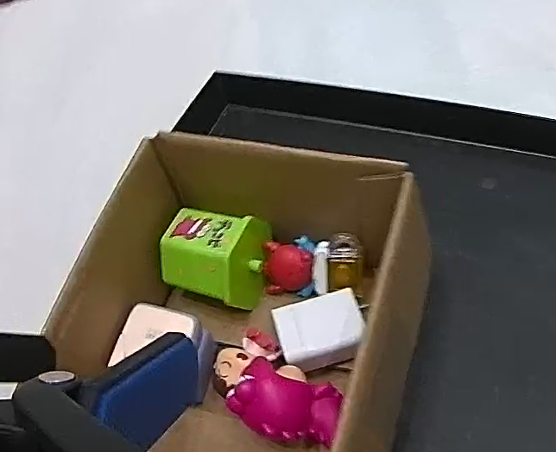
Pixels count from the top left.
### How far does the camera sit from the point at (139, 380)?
112 mm.

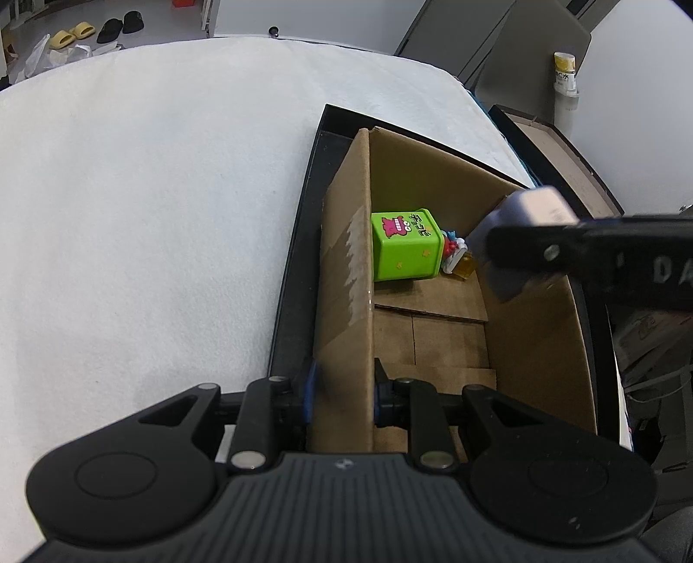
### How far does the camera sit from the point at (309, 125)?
316 mm.

